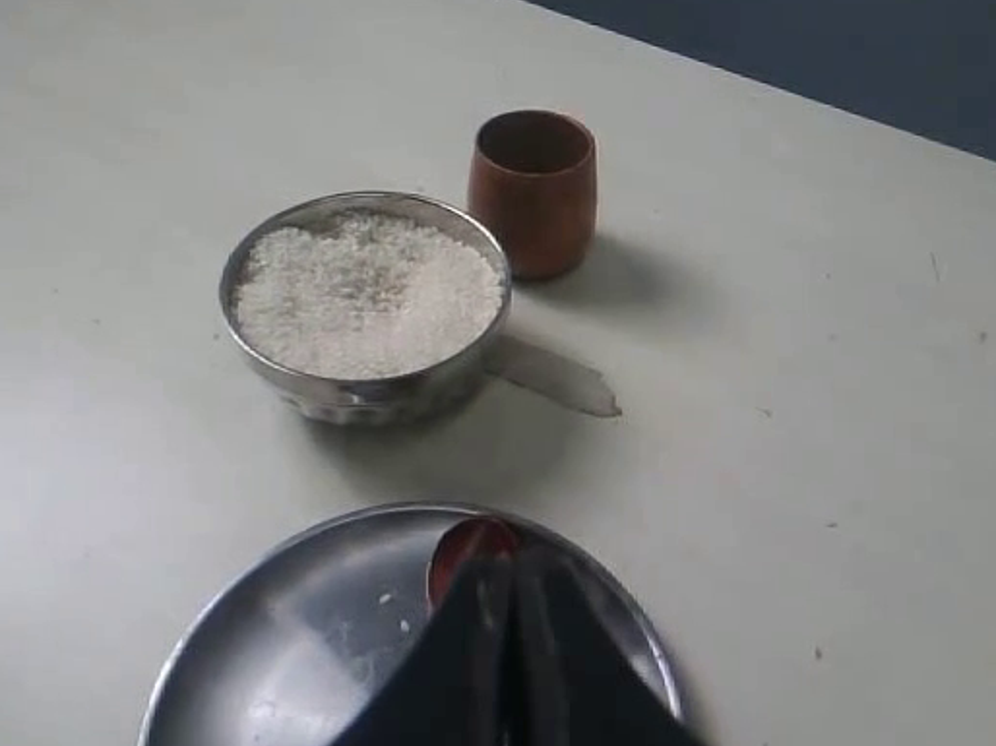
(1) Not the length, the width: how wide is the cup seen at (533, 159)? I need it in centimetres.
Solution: Roughly 6.9 cm
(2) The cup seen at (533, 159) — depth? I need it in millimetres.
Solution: Roughly 559 mm
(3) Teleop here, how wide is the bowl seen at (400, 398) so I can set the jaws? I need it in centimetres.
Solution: Roughly 13.3 cm
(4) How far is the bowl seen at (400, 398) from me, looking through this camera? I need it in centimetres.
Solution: Roughly 42.6 cm
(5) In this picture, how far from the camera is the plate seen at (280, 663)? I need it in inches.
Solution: Roughly 15.1 in
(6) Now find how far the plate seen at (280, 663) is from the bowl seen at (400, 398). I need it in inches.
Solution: Roughly 4.8 in
